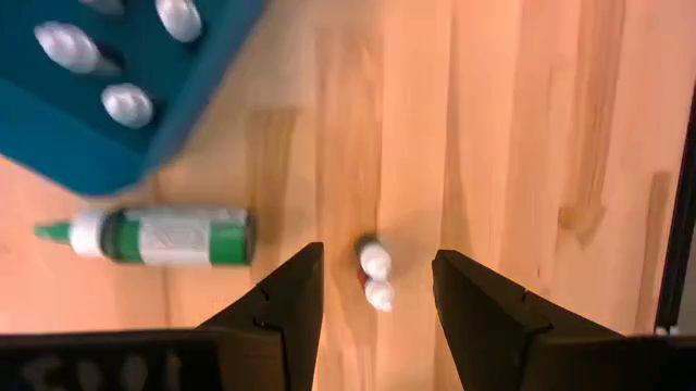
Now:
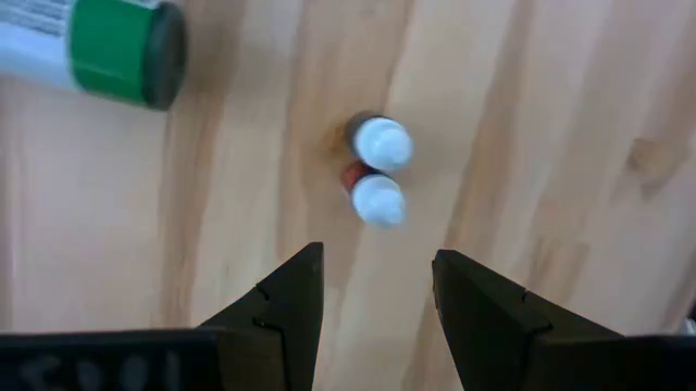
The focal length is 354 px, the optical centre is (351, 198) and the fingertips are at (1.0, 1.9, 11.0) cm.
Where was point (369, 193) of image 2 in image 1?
[372, 291]
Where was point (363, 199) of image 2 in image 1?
[369, 294]
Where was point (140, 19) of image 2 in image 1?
[239, 229]
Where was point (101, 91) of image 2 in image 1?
[221, 264]
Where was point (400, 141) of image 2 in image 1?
[383, 260]
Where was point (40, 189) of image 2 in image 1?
[187, 317]
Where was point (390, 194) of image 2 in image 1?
[384, 291]
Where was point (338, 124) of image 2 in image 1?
[350, 244]
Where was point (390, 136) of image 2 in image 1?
[377, 258]
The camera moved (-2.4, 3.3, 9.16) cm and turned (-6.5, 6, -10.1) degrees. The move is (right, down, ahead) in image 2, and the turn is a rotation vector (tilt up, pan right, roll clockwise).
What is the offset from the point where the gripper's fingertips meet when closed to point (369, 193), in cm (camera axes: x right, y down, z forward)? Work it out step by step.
Match in image 1: (372, 291)
Lens distortion: small
Without the rotation = (372, 291) rotated by (6.5, -6, 10.1) degrees = (322, 248)
Shift in y = 248 - 193 = 55 px
Pixels from centre = 248 - 198 = 50 px
Depth = (focal length * move down - pixels from centre * move ahead) / shift = (354 * 3.3 - 50 * 9.16) / 55 = (1168.2 - 458) / 55 = 710.2 / 55 = 12.9 cm
Right of the camera = (x - centre x) * depth / focal length = (369 - 351) * 12.9 / 354 = 0.7 cm
Down from the camera = (y - centre y) * depth / focal length = (193 - 198) * 12.9 / 354 = -0.2 cm
From the fingertips = (right, down, depth) - fingertips = (0.7, -0.2, 12.9) - (1.0, 1.9, 11.0) = (-0.3, -2.1, 1.9) cm
Between the fingers? no
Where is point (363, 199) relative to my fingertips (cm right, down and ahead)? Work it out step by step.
Match in image 1: (369, 294)
Lens distortion: small
Without the rotation = (369, 294) rotated by (6.5, -6, 10.1) degrees = (319, 251)
Shift in y = 251 - 199 = 52 px
Pixels from centre = 251 - 198 = 53 px
Depth = (focal length * move down - pixels from centre * move ahead) / shift = (354 * 3.3 - 53 * 9.16) / 52 = (1168.2 - 485.48) / 52 = 682.72 / 52 = 13.1 cm
Right of the camera = (x - centre x) * depth / focal length = (363 - 351) * 13.1 / 354 = 0.4 cm
Down from the camera = (y - centre y) * depth / focal length = (199 - 198) * 13.1 / 354 = 0.0 cm
From the fingertips = (right, down, depth) - fingertips = (0.4, 0.0, 13.1) - (1.0, 1.9, 11.0) = (-0.6, -1.9, 2.1) cm
Between the fingers? no
